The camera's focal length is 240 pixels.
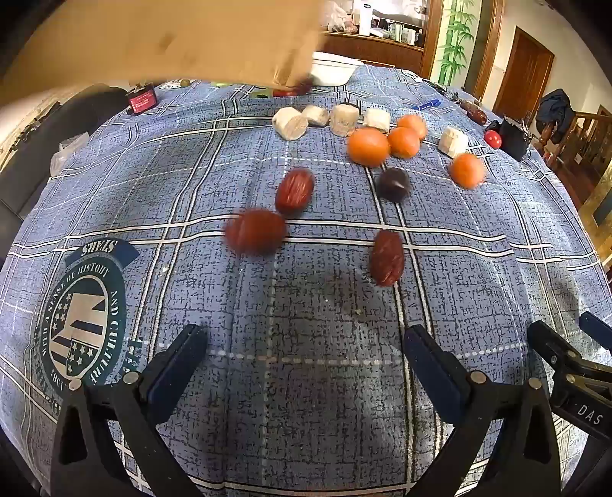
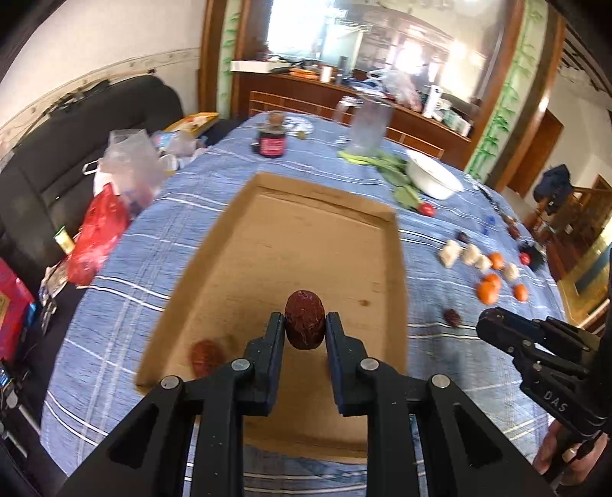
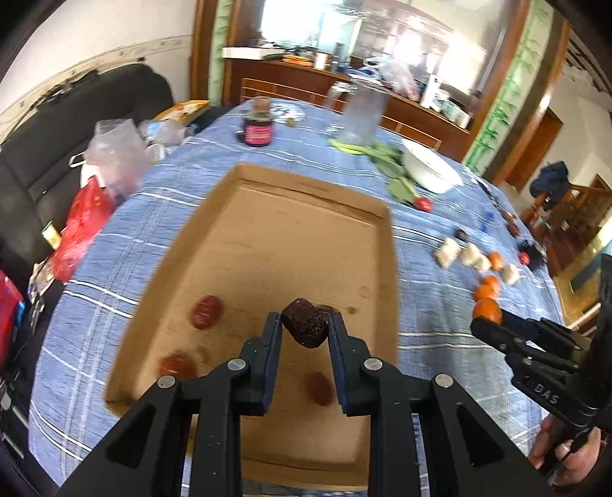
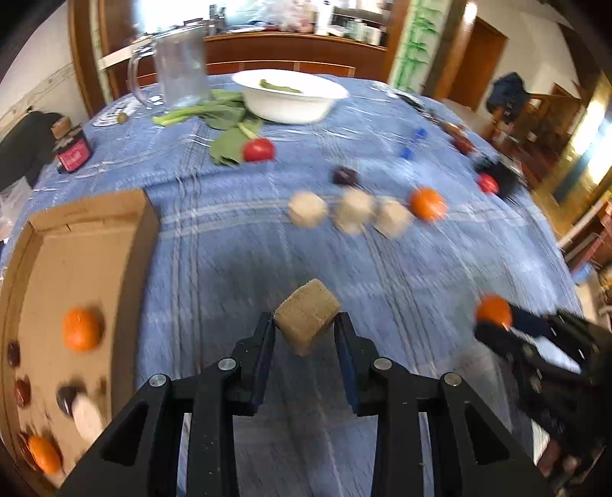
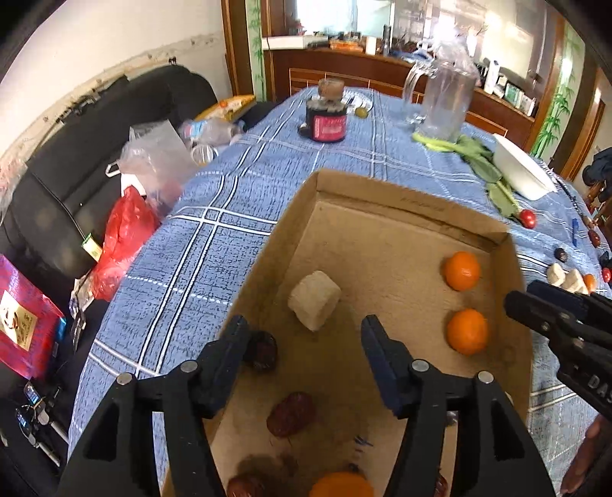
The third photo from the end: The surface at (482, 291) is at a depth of 0.260 m.
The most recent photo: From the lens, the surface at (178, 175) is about 0.552 m away.
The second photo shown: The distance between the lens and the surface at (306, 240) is 0.292 m.
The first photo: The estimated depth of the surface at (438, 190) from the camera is 0.172 m.
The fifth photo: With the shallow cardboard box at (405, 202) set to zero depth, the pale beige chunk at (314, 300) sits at -0.055 m.
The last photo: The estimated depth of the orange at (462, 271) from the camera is 0.154 m.
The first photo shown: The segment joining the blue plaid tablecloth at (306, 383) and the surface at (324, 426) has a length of 0.024 m.
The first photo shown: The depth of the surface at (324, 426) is 0.087 m.
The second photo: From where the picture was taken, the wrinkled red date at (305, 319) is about 0.114 m away.
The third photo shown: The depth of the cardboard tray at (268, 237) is 0.258 m.
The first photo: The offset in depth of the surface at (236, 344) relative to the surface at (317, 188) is -0.061 m.
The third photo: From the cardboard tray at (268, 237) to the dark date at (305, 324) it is 0.159 m.
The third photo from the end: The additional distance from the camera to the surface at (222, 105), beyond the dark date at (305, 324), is 0.947 m.
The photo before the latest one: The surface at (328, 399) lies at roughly 0.124 m from the camera.
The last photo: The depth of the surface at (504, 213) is 0.223 m.
